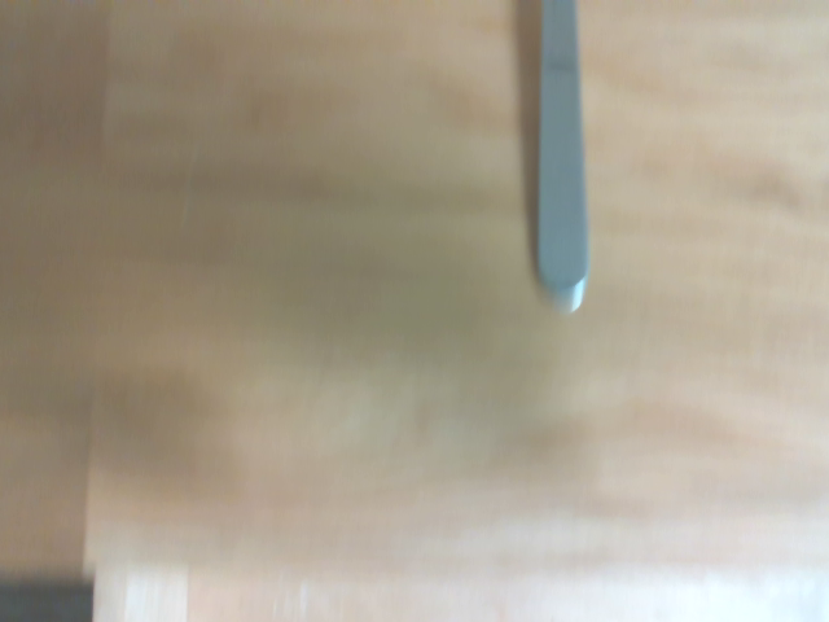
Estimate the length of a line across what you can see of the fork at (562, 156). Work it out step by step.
True size ≈ 1.1 cm
Edges: (539, 156), (583, 156)
Size in the image = 583 − 539 = 44 px
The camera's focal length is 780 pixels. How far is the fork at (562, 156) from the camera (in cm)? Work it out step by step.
Depth = focal length × true size ÷ size in the image = 780 × 1.1 ÷ 44 = 19.5 cm
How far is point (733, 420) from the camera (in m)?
0.202
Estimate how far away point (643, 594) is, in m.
0.199
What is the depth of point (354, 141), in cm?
20.5
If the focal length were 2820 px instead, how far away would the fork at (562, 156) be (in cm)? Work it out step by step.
Depth = focal length × true size ÷ size in the image = 2820 × 1.1 ÷ 44 = 70.5 cm
